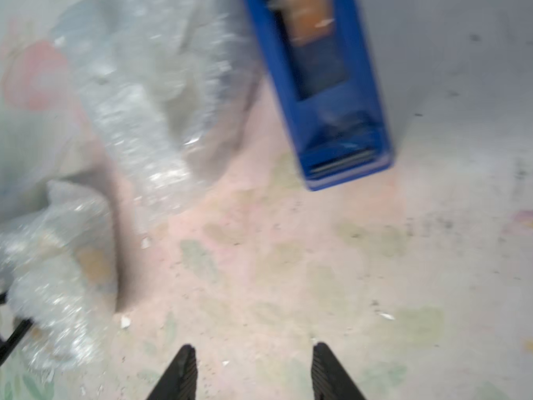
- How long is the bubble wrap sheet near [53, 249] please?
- 14.2 centimeters
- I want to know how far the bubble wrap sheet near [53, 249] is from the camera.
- 24.8 centimeters
